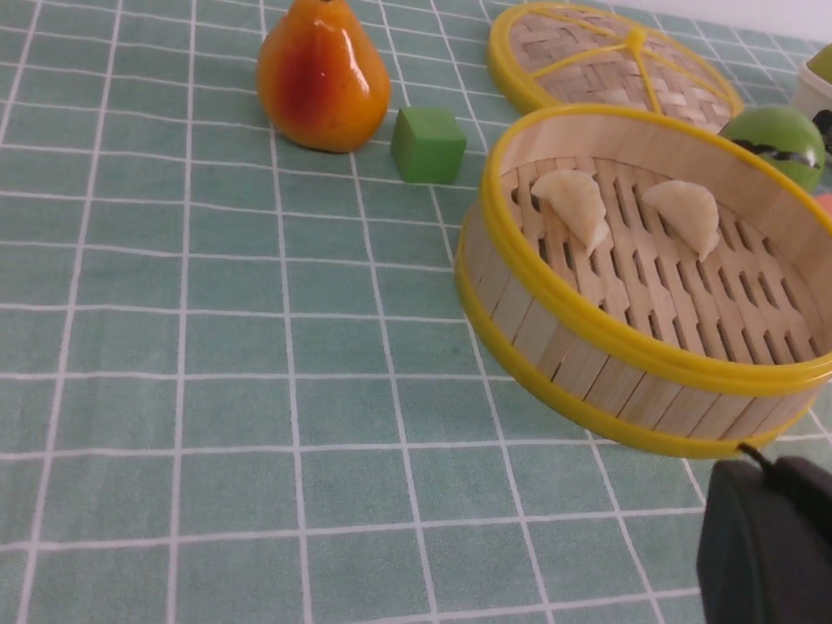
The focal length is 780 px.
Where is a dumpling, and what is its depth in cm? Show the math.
Location: (685, 204)
Edge pixels: (662, 183), (718, 240)
Size in pixels = sqrt((718 - 662)^2 + (240 - 183)^2) = 80 px
Actual size: about 5.0 cm
Distance from the camera = focal length * actual size / size in pixels = 780 * 5.0 / 80 = 48.8 cm
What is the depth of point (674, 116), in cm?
59.0
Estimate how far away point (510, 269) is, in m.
0.379
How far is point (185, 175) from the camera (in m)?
0.447
